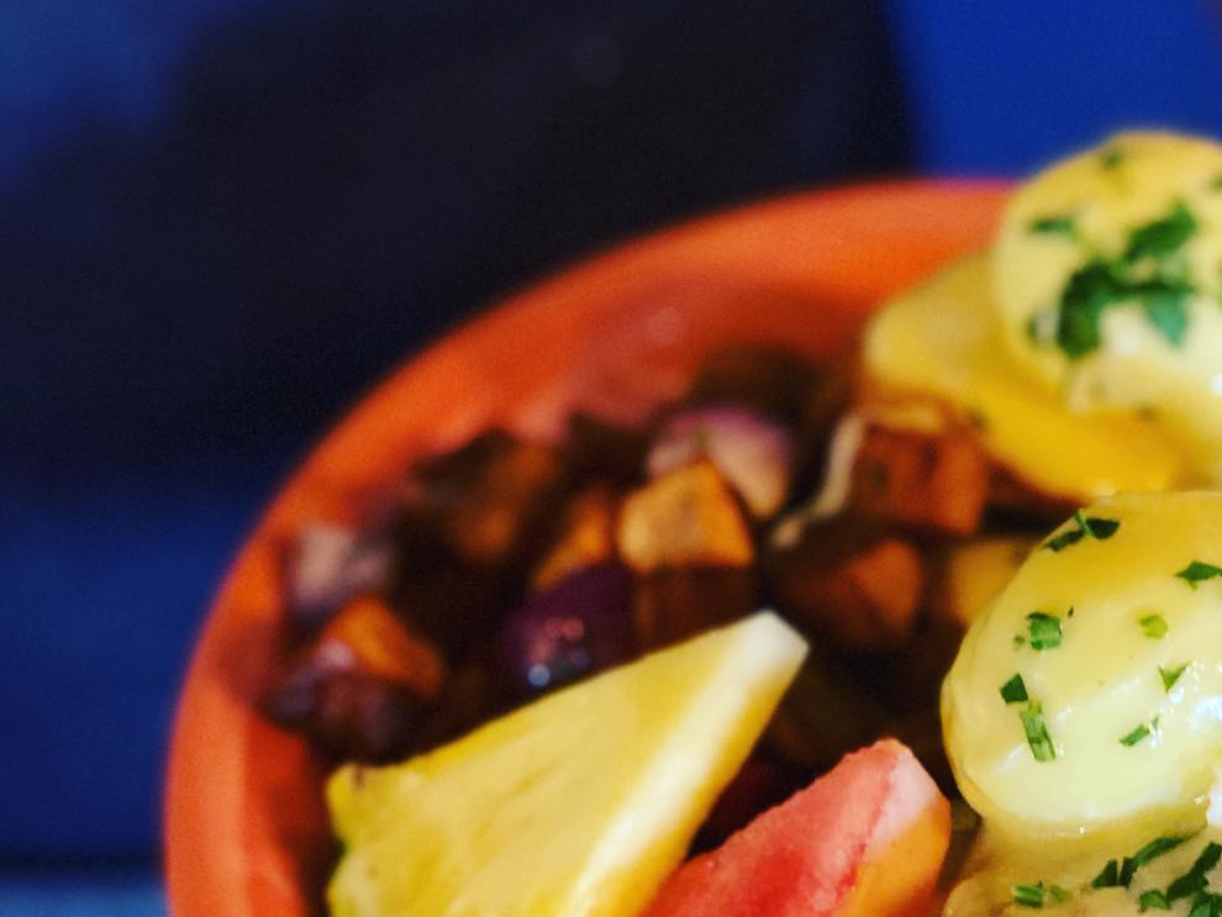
The direct distance between the pineapple wedge located at (537,855) and the roasted sweet potato cube located at (362,684) works out to 56 mm.
In this image, the depth of the pineapple wedge located at (537,855) is roughly 302 mm.
From where the picture was taken, the roasted sweet potato cube located at (362,684) is about 346 mm away.
